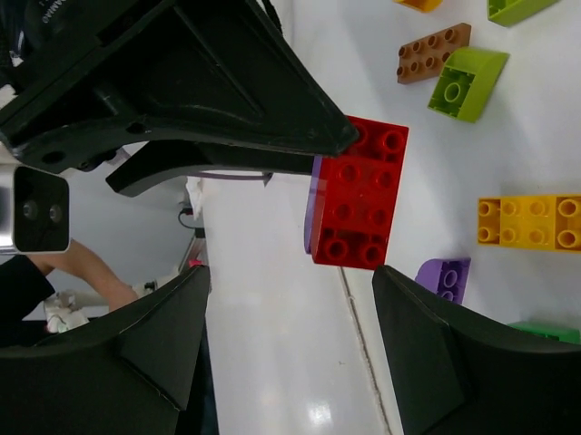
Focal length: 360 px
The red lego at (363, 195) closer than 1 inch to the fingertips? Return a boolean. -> False
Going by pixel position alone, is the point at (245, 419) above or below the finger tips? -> Below
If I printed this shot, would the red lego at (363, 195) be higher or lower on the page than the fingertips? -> Higher
